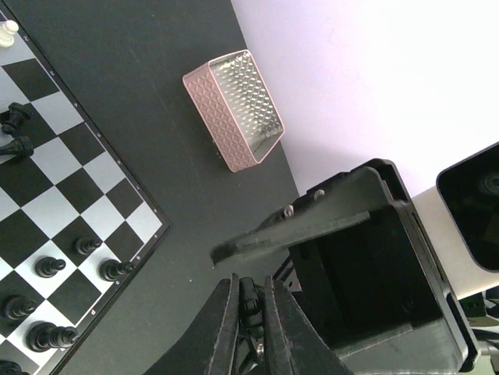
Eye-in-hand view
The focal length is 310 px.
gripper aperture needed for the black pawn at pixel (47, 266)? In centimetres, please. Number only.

1.4

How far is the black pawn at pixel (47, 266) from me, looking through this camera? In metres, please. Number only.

0.223

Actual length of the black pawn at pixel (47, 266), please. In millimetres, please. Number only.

22

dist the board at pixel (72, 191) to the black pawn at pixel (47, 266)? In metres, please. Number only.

0.066

